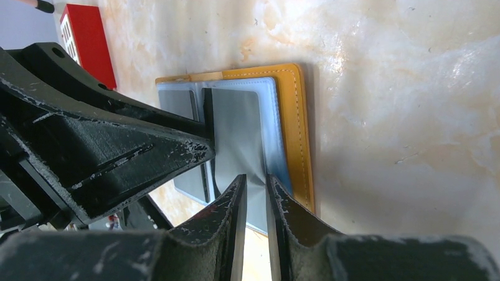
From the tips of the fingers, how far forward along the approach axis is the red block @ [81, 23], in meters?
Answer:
0.223 meters
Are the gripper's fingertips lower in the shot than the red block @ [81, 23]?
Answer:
yes
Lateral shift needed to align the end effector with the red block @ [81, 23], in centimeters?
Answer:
left 20.6 centimeters
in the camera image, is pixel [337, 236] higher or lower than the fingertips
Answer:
lower
